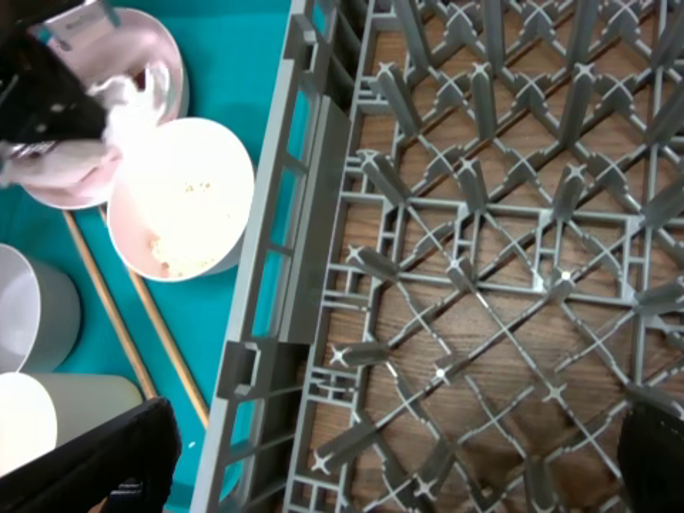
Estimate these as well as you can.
Q1. How far is the grains seen at 166,245 in front of your fingers, counting only the direction they point?
A1. That'd be 25.2 centimetres.

Q2. Compute the lateral displacement of the grains seen at 166,245 from the center of the fingertips.
A2. 17.9 centimetres to the left, approximately.

